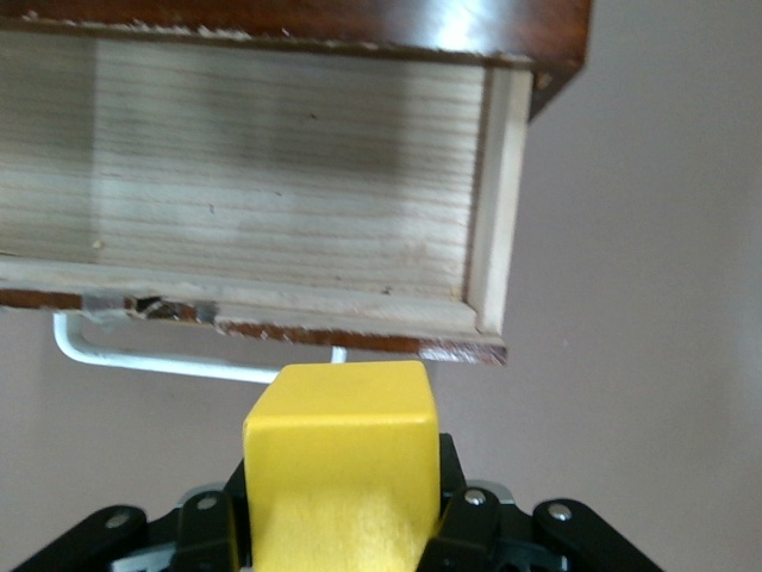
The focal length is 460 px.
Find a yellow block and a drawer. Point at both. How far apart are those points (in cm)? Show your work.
Yellow block: at (342, 437), depth ≈ 12.1 cm
Drawer: at (298, 196), depth ≈ 27.5 cm
Difference in the image plane ≈ 10.2 cm
Depth difference = 27.5 − 12.1 = 15.4 cm
Straight-line distance = √(difference in the image plane² + depth difference²) = √(10.2² + 15.4²) = 18.5 cm
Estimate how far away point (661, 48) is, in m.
0.390
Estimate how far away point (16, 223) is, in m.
0.280
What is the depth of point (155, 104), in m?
0.274
